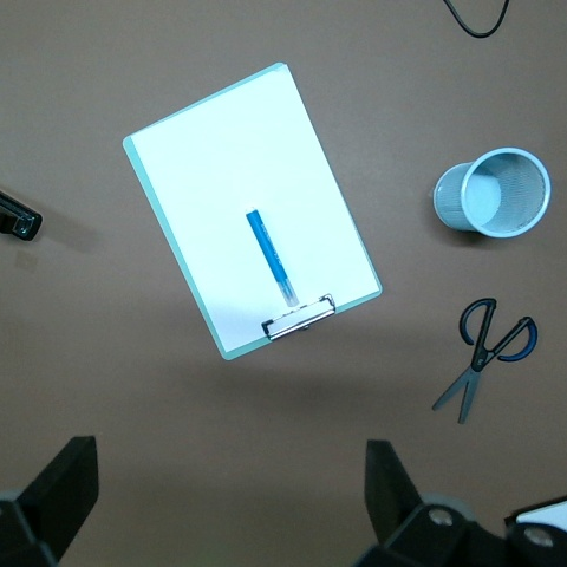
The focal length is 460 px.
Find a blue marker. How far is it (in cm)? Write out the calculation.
Position in the image: (254, 217)
Endpoints: (251, 211), (293, 305)
Apparent size = sqrt((293 - 251)**2 + (305 - 211)**2) = 103 px
Physical size ~ 12.8 cm
Distance from the camera = focal length * physical size / apparent size = 460 * 12.8 / 103 = 57.2 cm
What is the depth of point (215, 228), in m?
0.574
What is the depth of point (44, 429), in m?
0.620
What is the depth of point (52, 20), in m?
0.556
